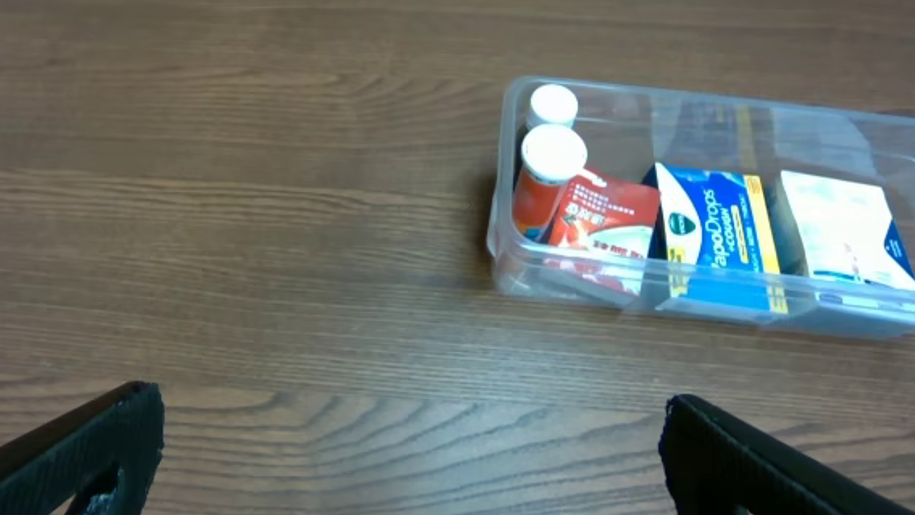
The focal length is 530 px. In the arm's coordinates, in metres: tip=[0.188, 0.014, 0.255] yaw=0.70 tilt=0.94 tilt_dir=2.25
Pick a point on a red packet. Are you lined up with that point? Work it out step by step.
Red packet: at (607, 212)
Going straight down, the gripper lands at: (392, 475)
Gap right in the image ≈ 0.151 m
Gap up in the image ≈ 0.173 m
Image right, in the arm's axes = (cos(yaw), sin(yaw)) = (cos(0.70), sin(0.70)) = (0.765, 0.644)
Image up, in the arm's axes = (-sin(yaw), cos(yaw)) = (-0.644, 0.765)
Move = gap right × image right + gap up × image up = 0.151 × (0.765, 0.644) + 0.173 × (-0.644, 0.765) = (0.004, 0.230) m
Target = tip + move = (0.188, 0.014) + (0.004, 0.230) = (0.192, 0.244) m
Distance to move = √(0.004² + 0.230²) = 0.230 m
Lined up (within 0.02 m)? 0.230 ≥ 0.02, so no
